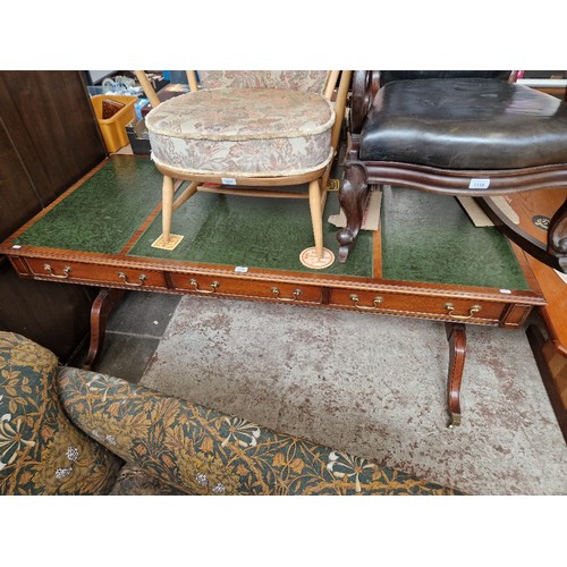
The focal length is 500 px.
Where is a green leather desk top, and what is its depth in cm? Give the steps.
Pixel: (272, 233)
Endpoints: (32, 223), (513, 255)
Size in pixels = sqrt((513 - 32)^2 + (255 - 223)^2) = 482 px
True size: about 132.3 cm
Depth = focal length * true size / size in pixels = 500 * 132.3 / 482 = 137.2 cm
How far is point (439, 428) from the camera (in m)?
1.34
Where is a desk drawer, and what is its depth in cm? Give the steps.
Pixel: (419, 305)
Endpoints: (330, 298), (502, 314)
Size in pixels = sqrt((502 - 330)^2 + (314 - 298)^2) = 173 px
True size: about 41.5 cm
Depth = focal length * true size / size in pixels = 500 * 41.5 / 173 = 119.9 cm
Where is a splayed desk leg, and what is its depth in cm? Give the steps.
Pixel: (455, 369)
Endpoints: (454, 426), (456, 323)
Size in pixels = sqrt((456 - 454)^2 + (426 - 323)^2) = 103 px
True size: about 26.9 cm
Depth = focal length * true size / size in pixels = 500 * 26.9 / 103 = 130.6 cm
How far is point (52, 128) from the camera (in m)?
1.42
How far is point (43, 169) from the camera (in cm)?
142.1
